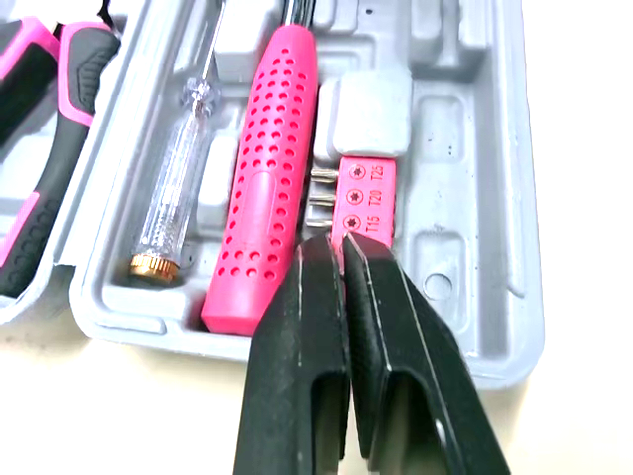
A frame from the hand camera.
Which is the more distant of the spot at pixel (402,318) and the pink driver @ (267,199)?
the pink driver @ (267,199)
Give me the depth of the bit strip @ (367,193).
10.5 centimetres
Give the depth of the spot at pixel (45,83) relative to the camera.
14.0 centimetres
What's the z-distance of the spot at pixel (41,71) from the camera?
13.8 centimetres
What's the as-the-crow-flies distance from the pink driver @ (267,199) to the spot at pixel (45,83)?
10.3 centimetres
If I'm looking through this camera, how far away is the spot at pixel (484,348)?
9.4 centimetres
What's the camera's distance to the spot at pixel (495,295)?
9.3 centimetres
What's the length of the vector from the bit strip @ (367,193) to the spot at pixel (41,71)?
12.7 centimetres
